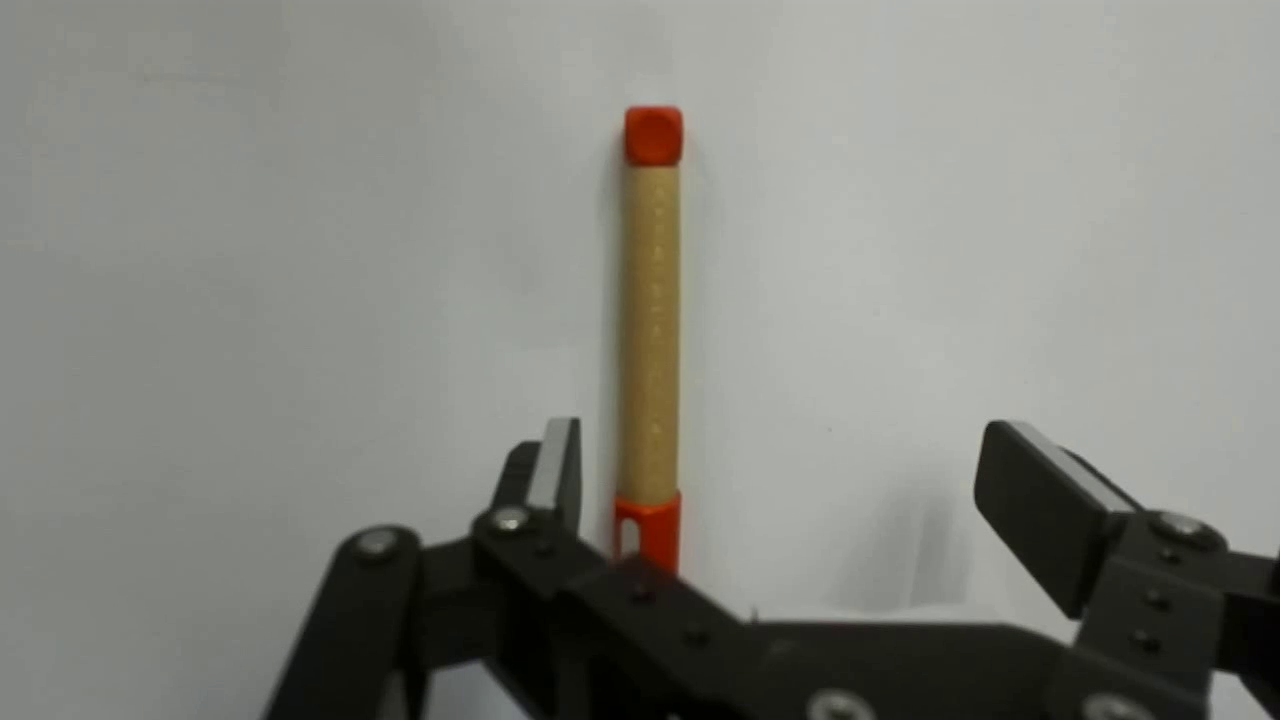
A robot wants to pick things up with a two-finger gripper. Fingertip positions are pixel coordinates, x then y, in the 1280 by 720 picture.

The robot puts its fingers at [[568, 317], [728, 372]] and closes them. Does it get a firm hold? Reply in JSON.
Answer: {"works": true}

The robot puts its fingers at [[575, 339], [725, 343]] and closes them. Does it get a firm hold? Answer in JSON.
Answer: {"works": true}

